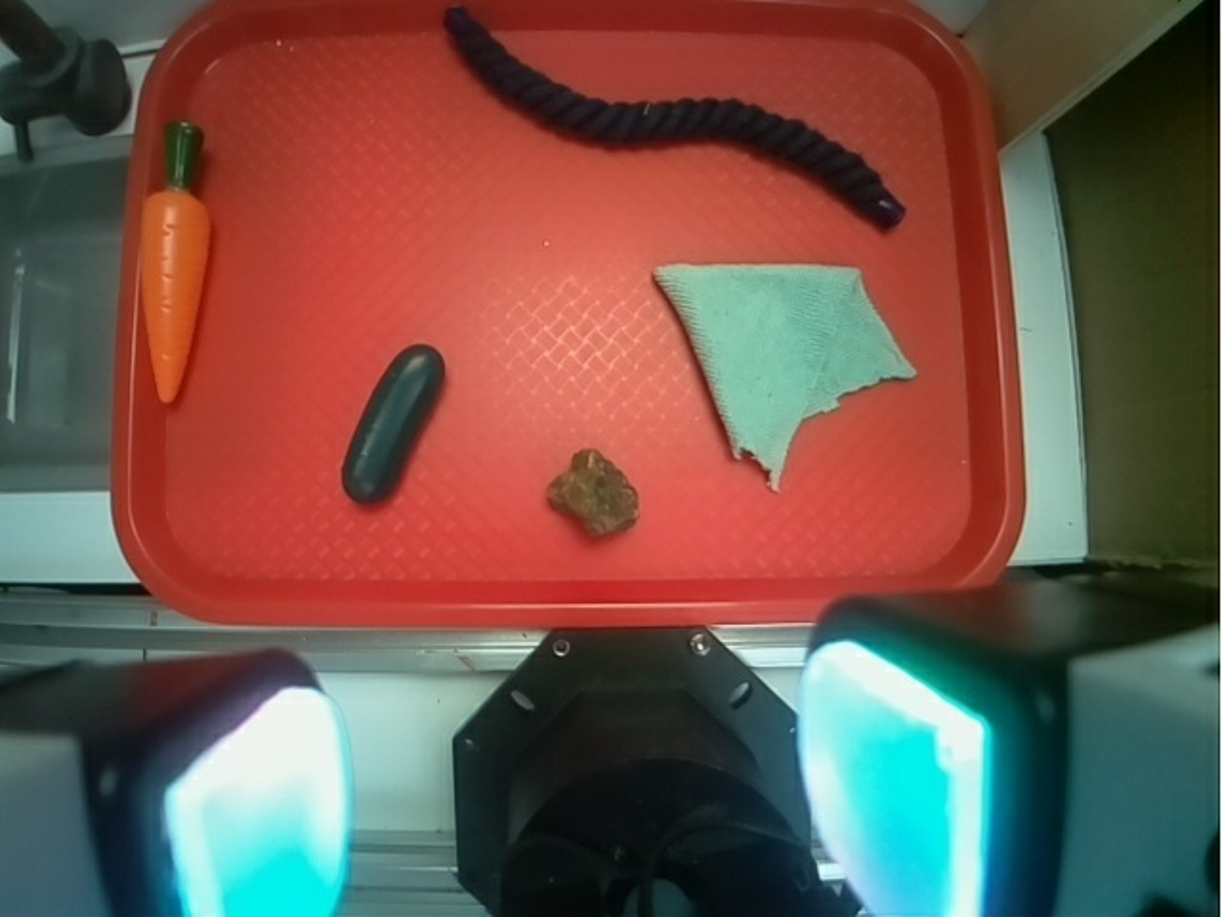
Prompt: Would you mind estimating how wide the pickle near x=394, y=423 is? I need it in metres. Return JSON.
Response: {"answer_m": 0.025}

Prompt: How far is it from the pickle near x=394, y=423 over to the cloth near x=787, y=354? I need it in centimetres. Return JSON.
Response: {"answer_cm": 17.8}

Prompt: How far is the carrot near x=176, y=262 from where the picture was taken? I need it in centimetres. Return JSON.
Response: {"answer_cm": 26.6}

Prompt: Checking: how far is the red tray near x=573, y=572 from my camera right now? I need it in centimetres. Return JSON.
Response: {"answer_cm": 28.3}

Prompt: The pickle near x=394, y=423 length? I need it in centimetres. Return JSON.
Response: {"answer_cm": 7.4}

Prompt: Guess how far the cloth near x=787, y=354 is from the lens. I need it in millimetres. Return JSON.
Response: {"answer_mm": 287}

